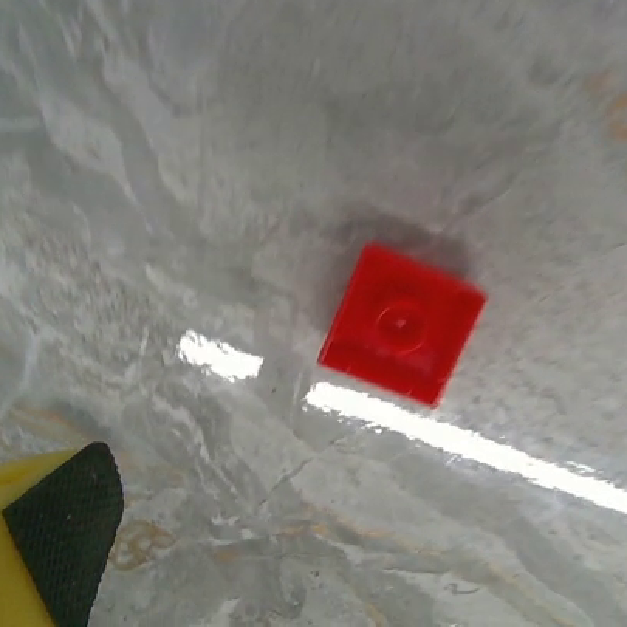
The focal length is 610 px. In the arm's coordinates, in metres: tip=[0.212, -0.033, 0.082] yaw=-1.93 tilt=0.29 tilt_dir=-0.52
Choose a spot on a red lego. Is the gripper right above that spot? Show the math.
Red lego: at (404, 321)
Where the gripper would land: (398, 359)
Error right in the picture ≈ 0.002 m
Error up in the picture ≈ 0.009 m
Picture right, in the arm's axes = (cos(yaw), sin(yaw)) = (cos(-1.93), sin(-1.93)) = (-0.352, -0.936)
Picture up, in the arm's axes = (-sin(yaw), cos(yaw)) = (0.936, -0.352)
Move = error right × picture right + error up × picture up = 0.002 × (-0.352, -0.936) + 0.009 × (0.936, -0.352) = (0.008, -0.005) m
New position = tip + move = (0.212, -0.033) + (0.008, -0.005) = (0.220, -0.038) m
Distance to move = √(0.008² + (-0.005)²) = 0.009 m
Lined up (within 0.02 m)? 0.009 < 0.02, so yes
